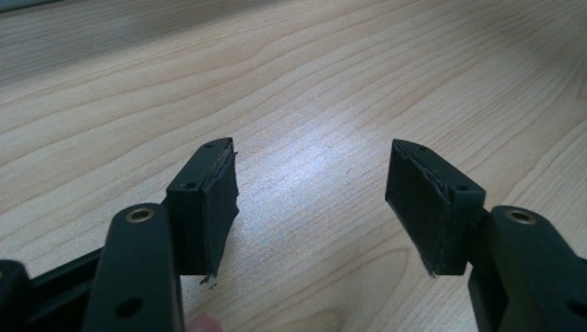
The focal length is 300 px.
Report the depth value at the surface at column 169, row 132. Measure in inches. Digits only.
5
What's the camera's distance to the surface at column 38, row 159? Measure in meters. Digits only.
0.12
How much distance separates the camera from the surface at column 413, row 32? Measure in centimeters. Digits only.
20
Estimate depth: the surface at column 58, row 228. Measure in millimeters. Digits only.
106
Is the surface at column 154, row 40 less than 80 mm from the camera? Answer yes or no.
no
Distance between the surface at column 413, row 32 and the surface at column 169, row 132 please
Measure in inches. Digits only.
7
